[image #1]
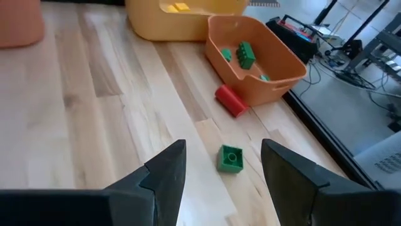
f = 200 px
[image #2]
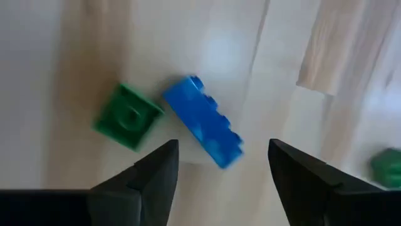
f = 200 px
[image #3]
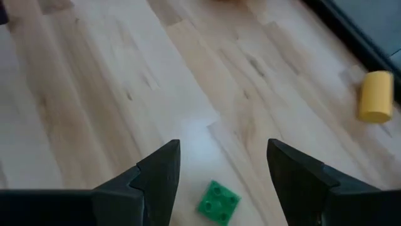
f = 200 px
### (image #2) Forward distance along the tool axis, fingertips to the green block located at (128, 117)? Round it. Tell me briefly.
Estimated 2 cm.

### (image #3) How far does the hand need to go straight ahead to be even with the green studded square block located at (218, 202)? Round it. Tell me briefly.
Roughly 5 cm.

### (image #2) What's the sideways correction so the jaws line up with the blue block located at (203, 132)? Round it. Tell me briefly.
Approximately 1 cm left.

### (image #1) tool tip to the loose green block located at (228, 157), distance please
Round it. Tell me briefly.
Looks like 19 cm.

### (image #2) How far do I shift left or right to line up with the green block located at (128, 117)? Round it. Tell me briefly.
About 6 cm left, I think.

